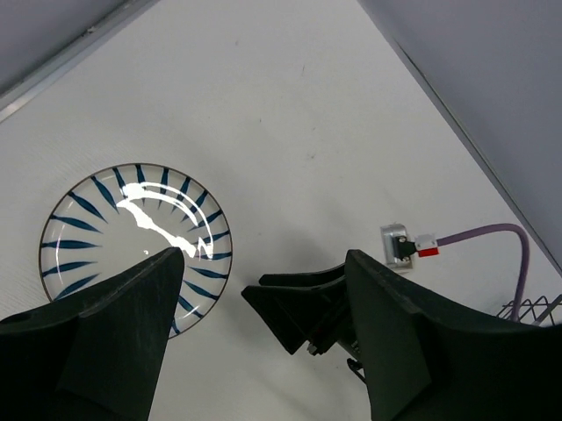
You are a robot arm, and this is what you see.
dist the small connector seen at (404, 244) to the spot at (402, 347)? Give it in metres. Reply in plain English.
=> Measured point to point, the small connector seen at (404, 244) and the spot at (402, 347) are 0.261 metres apart.
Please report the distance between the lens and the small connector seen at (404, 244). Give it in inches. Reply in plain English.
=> Along the camera's viewing axis, the small connector seen at (404, 244) is 12.9 inches out.
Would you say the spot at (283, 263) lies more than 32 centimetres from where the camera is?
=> yes
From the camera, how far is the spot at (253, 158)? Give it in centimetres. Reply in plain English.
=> The spot at (253, 158) lies at roughly 46.8 centimetres from the camera.
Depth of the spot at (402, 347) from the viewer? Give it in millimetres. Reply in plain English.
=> The range from the camera to the spot at (402, 347) is 84 millimetres.
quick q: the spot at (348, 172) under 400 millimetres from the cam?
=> no
